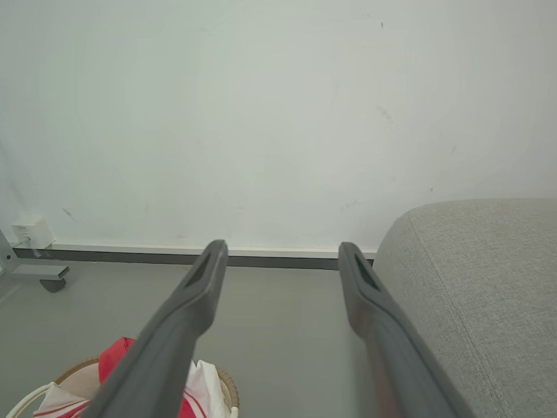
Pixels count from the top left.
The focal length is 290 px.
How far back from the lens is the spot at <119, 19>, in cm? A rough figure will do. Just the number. 61
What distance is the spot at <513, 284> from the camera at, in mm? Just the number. 257
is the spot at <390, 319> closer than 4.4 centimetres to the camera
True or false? false
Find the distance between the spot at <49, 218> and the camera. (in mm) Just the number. 888
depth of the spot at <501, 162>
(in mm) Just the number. 616
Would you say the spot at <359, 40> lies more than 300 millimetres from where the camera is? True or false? true
